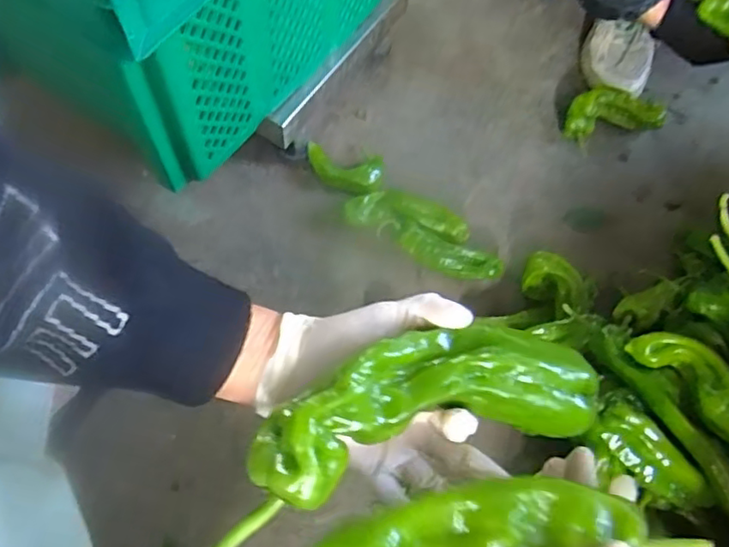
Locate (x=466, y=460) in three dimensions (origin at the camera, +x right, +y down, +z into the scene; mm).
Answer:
(66, 120, 400)

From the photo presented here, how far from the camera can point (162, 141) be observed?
0.609m

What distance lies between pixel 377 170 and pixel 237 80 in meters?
0.247

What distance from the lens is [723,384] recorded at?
51.4cm

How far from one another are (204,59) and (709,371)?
515 millimetres

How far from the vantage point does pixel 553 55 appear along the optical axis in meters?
0.988

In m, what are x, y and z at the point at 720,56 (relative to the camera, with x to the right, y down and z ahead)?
(0.461, -0.281, 0.808)

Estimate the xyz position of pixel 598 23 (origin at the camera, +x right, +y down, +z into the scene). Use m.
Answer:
(0.364, -0.389, 0.973)

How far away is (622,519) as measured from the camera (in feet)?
1.098

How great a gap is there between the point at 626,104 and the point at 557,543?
739 millimetres

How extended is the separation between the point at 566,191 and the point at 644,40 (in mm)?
273

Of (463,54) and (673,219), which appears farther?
(463,54)

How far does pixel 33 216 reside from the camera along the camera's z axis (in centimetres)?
30.5

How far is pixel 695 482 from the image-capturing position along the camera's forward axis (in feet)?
1.700

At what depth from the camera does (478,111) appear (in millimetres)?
929

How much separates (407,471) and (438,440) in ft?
0.093

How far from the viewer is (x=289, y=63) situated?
70.9 centimetres

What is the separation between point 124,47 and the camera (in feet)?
1.475

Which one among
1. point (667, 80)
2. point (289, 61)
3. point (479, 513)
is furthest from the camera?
point (667, 80)

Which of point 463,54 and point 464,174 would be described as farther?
point 463,54

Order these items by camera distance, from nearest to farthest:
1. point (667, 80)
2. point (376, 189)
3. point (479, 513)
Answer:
point (479, 513)
point (376, 189)
point (667, 80)

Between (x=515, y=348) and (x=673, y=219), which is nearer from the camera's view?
(x=515, y=348)

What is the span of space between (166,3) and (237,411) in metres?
0.413
